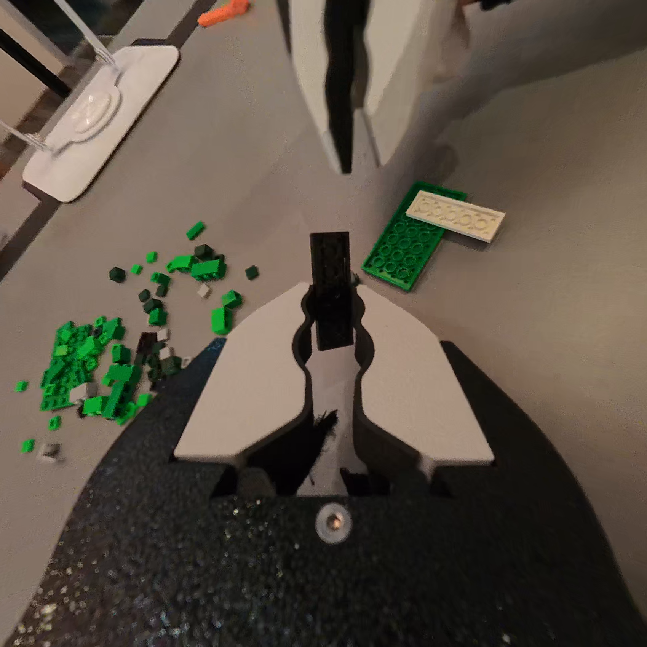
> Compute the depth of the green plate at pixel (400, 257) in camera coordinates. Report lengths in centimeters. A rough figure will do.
17 cm
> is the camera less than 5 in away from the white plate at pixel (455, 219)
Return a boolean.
false
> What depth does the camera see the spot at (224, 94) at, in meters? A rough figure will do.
0.29 m
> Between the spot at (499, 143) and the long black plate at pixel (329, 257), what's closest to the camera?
the long black plate at pixel (329, 257)
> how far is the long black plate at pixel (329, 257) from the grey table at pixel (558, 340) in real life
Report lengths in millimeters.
110 mm
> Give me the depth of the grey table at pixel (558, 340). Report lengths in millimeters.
136 mm
